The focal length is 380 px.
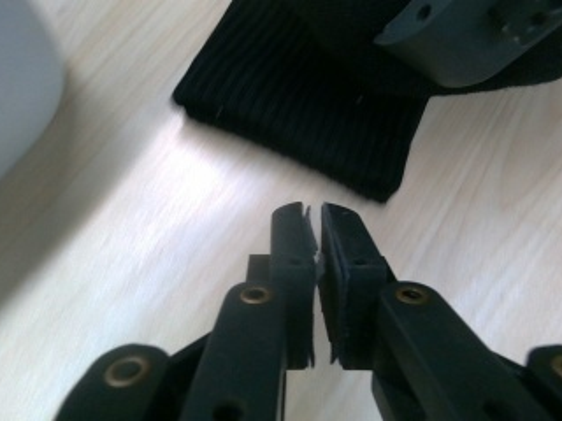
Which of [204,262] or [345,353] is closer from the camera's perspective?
[345,353]

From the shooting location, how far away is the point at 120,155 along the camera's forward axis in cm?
12.2

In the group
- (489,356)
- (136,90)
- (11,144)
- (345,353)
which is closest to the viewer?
(489,356)

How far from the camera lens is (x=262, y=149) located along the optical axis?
12.9cm

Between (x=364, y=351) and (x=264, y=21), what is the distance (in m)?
0.112

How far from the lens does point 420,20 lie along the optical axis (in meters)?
0.072

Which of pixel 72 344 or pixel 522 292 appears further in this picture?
pixel 522 292

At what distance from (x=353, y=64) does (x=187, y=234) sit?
70 millimetres

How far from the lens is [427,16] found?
72mm

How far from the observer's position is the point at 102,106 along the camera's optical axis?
0.408 feet

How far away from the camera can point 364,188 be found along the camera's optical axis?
12.9 cm

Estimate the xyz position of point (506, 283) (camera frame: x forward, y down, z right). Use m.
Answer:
(0.132, 0.025, 0.078)

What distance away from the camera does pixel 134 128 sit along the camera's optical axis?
12.4cm

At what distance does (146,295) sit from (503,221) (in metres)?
0.124

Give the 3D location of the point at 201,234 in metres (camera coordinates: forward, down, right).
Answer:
(0.121, 0.008, -0.025)

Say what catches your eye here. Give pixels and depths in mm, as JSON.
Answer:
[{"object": "cloth", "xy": [317, 113], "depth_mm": 128}]

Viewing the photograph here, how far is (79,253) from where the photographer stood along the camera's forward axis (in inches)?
4.53

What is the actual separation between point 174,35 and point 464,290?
13.3 centimetres
